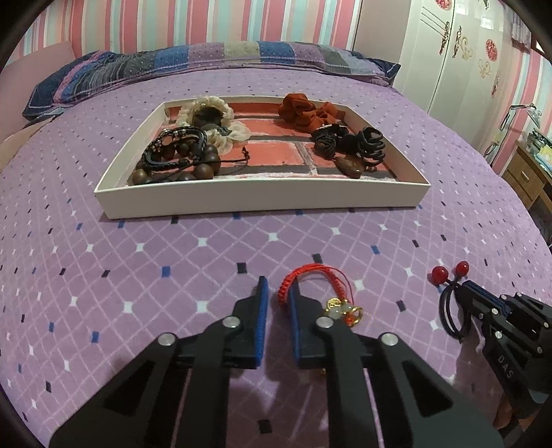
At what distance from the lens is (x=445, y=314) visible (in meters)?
0.120

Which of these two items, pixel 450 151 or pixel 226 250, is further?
pixel 450 151

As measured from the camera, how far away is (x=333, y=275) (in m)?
0.139

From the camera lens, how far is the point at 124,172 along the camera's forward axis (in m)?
0.177

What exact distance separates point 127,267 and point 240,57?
0.984 m

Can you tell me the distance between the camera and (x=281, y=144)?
0.259m

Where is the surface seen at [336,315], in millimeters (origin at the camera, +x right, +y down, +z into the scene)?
(34, 51, 110)

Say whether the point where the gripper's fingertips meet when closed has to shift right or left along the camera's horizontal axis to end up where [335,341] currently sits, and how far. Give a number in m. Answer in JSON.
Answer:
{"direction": "right", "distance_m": 0.021}

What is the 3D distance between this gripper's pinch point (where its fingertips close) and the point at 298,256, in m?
0.028

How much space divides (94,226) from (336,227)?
0.220 m

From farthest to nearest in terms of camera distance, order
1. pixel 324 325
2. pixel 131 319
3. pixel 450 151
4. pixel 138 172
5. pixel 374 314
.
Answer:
1. pixel 450 151
2. pixel 138 172
3. pixel 374 314
4. pixel 131 319
5. pixel 324 325

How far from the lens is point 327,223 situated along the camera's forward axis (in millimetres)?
176

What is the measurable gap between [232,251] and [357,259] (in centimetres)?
9.3

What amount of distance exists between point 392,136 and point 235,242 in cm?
37.5

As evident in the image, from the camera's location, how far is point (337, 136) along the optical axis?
0.900 ft

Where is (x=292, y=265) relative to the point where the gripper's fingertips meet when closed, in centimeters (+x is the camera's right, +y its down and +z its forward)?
(1.1, -0.8, 1.3)

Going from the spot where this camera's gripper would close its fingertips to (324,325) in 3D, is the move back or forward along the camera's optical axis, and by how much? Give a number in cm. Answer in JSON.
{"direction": "back", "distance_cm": 5.5}

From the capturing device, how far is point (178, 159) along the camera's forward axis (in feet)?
0.715

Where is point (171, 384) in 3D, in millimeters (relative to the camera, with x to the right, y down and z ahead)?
(-34, 51, 48)

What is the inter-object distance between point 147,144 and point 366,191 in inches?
10.75

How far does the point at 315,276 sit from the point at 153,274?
0.367ft

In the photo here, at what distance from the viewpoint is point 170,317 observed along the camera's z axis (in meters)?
0.108

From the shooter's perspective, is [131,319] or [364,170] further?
[364,170]

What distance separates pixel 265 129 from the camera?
0.285 meters

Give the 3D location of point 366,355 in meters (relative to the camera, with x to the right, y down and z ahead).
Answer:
(0.033, 0.047, 0.062)

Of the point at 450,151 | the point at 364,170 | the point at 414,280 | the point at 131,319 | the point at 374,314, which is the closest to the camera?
the point at 131,319
